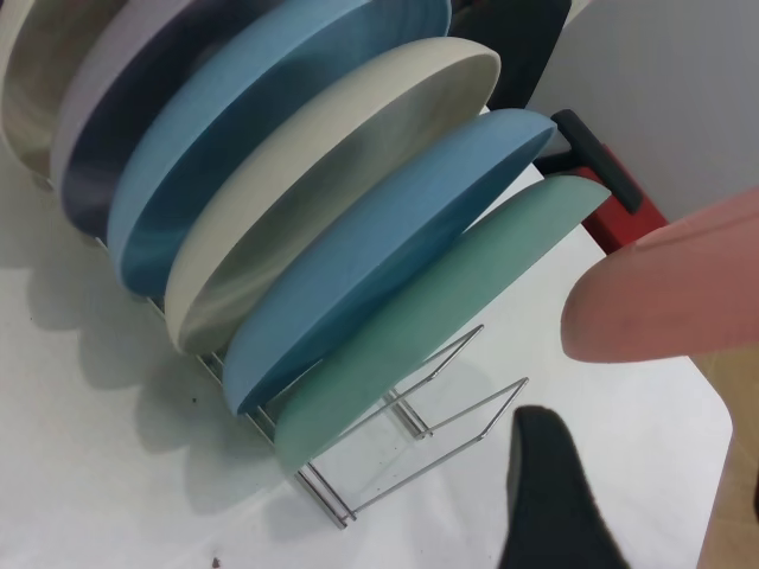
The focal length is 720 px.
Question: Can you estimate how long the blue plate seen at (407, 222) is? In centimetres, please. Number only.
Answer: 17.8

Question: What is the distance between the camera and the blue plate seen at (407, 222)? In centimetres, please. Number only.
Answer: 26.5

